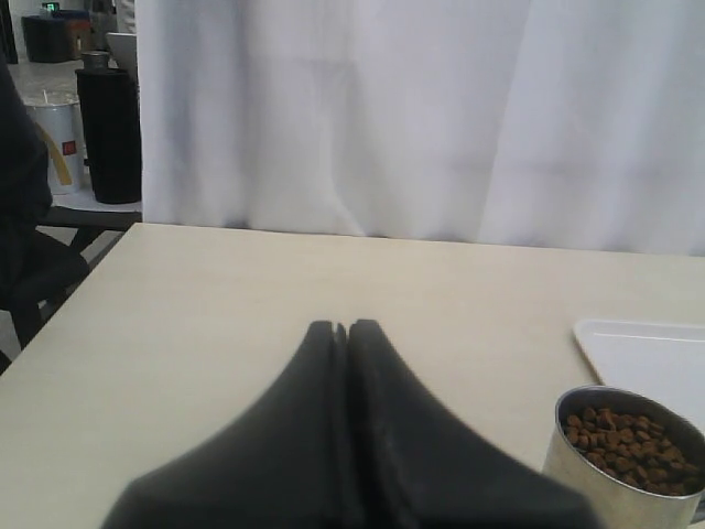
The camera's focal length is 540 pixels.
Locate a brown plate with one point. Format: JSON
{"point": null}
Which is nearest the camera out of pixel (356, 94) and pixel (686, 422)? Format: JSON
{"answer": "pixel (686, 422)"}
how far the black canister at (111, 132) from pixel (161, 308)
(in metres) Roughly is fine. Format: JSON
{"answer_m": 0.42}
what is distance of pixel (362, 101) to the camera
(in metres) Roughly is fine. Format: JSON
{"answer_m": 0.62}
